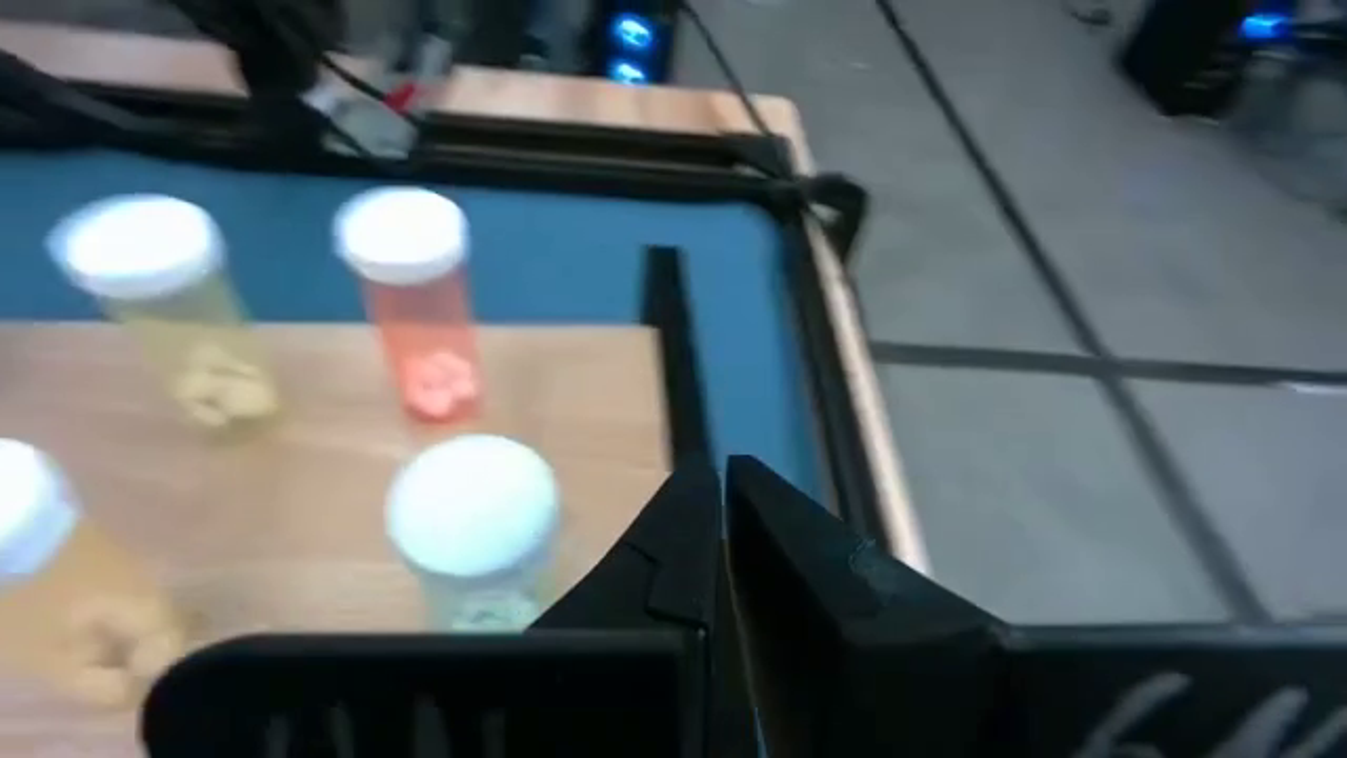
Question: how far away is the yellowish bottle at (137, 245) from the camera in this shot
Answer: It's roughly 14.3 centimeters from the lens.

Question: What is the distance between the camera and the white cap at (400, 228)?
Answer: It's about 15.4 centimeters away.

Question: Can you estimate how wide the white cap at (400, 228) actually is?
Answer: I'd estimate 2.8 centimeters.

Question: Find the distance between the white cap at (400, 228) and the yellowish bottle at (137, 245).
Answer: About 5.3 centimeters, straight-line.

